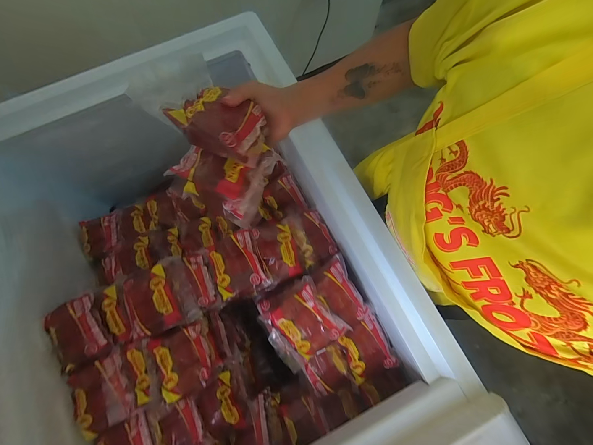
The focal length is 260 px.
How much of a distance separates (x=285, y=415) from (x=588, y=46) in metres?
0.702

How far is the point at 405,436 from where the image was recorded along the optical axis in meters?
0.385

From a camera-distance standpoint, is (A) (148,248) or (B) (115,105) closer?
(B) (115,105)

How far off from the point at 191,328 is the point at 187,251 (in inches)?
9.25

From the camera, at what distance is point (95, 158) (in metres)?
0.698

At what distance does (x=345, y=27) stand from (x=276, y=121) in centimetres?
142.5

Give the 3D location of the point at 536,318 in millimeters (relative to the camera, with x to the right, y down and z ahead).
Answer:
(188, 75, 201)

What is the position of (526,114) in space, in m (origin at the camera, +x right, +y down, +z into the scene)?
(0.150, -0.070, 0.167)

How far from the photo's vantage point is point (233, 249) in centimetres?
54.5

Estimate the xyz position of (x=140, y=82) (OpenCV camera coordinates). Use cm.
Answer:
(-36.6, -32.9, 60.1)

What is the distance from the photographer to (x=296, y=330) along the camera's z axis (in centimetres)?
49.3

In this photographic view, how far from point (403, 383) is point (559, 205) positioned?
543mm

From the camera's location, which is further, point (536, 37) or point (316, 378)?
point (316, 378)

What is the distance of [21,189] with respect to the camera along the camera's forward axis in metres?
0.590

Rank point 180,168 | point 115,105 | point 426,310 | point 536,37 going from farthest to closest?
point 115,105 → point 426,310 → point 180,168 → point 536,37

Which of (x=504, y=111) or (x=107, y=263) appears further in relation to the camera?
(x=107, y=263)

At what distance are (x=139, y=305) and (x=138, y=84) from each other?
19.75 inches

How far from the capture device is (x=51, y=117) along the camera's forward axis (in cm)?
56.5

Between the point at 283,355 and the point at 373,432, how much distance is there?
19.8cm

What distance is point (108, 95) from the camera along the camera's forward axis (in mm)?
586

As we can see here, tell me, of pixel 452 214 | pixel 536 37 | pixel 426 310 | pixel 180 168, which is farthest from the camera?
pixel 426 310

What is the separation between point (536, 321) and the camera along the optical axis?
202 mm

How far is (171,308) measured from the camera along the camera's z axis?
0.519m
